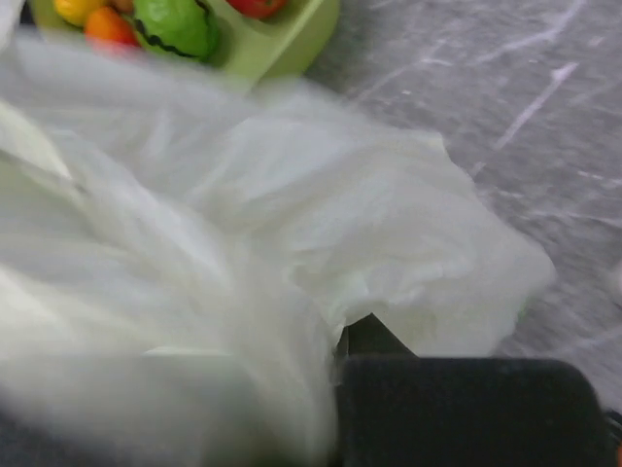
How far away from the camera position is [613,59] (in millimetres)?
328

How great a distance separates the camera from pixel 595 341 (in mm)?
311

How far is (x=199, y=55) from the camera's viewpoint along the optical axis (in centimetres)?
45.3

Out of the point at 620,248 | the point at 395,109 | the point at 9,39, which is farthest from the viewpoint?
the point at 395,109

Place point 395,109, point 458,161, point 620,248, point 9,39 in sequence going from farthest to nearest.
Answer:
point 395,109, point 458,161, point 620,248, point 9,39

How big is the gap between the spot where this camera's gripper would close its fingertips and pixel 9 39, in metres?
0.174

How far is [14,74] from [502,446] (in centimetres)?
23.1

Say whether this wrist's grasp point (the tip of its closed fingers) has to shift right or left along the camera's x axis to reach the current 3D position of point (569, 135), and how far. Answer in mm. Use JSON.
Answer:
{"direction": "right", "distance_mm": 209}

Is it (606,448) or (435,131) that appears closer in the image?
(606,448)

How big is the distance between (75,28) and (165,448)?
626 millimetres

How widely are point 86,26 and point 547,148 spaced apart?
51.7 cm

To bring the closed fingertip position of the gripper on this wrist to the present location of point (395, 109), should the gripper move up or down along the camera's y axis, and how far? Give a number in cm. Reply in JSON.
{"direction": "up", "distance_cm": 13.7}

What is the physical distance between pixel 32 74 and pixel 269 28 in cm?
31.2

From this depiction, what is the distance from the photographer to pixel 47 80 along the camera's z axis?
8.00 inches

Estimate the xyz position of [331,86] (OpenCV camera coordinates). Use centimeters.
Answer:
(2.2, -14.9, 42.7)

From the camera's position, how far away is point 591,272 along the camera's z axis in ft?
1.041

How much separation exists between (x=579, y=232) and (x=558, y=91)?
0.124 m

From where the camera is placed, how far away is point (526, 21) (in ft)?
1.180

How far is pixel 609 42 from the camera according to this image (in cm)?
33.1

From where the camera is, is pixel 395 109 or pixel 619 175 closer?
pixel 619 175

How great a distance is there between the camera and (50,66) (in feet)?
0.668

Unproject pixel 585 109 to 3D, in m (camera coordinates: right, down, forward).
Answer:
(0.233, -0.106, 0.333)

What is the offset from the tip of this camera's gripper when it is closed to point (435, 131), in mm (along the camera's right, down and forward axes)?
(105, -112, 231)

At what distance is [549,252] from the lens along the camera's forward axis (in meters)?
0.331

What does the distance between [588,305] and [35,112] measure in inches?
14.92

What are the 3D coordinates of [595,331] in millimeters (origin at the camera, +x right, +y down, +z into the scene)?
(226, 78, 312)

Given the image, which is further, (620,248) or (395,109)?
(395,109)
